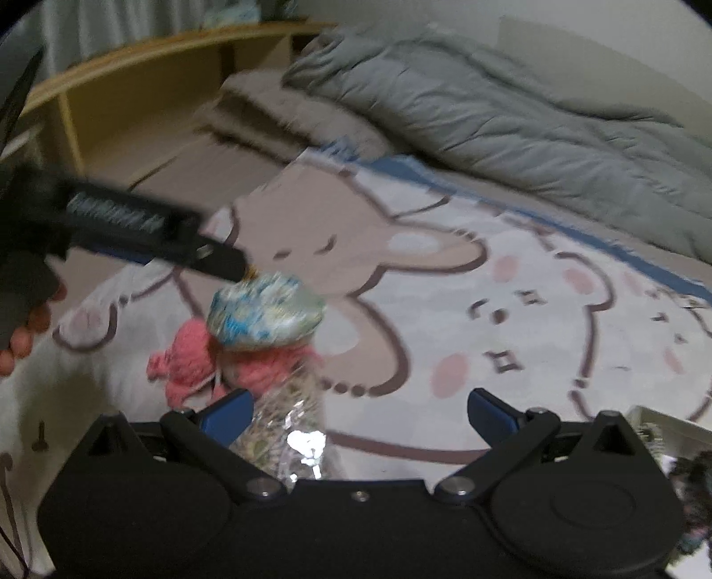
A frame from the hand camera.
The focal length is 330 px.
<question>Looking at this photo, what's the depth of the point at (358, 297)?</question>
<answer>13 in</answer>
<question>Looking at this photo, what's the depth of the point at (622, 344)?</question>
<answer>11 in</answer>
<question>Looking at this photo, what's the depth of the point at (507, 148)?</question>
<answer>21 in</answer>
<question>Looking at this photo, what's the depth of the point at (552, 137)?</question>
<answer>21 in</answer>
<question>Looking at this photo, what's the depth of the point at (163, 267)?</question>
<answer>14 in</answer>
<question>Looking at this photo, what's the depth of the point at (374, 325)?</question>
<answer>12 in</answer>
